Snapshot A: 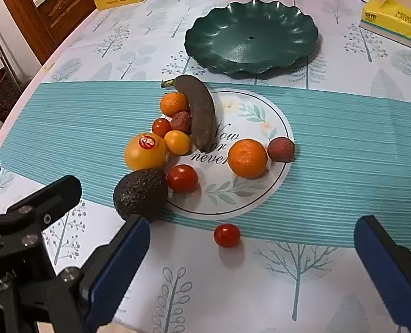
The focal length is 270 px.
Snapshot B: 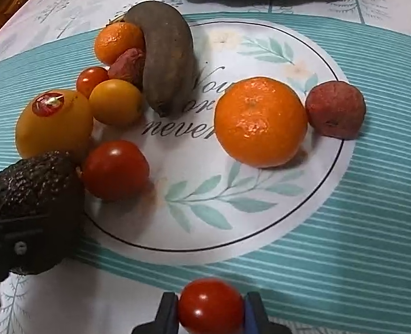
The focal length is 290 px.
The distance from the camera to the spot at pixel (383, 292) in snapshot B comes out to 4.1 inches.
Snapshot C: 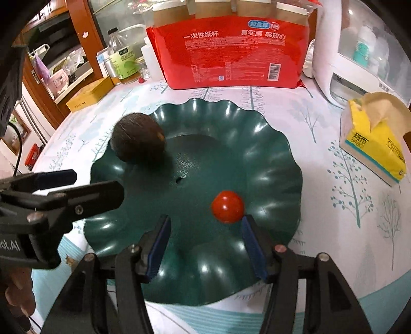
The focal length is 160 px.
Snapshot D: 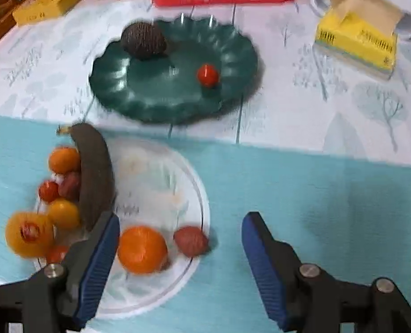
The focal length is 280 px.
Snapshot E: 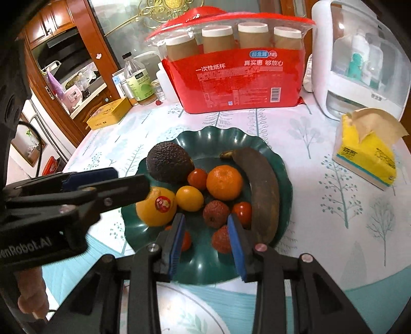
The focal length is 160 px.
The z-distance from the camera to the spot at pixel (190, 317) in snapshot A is 10.0 inches.
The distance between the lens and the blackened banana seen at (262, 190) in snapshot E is 6.5 inches.
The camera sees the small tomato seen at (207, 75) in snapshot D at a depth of 13.0 inches.
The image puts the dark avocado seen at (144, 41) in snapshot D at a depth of 13.8 inches.
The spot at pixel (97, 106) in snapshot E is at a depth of 43.4 inches.
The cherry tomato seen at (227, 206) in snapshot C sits 4.7 inches from the camera.
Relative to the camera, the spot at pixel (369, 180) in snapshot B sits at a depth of 5.2 inches.
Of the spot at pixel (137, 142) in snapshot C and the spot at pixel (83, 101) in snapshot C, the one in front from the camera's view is the spot at pixel (137, 142) in snapshot C.
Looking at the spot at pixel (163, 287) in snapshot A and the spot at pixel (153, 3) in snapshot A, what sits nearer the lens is the spot at pixel (163, 287) in snapshot A.
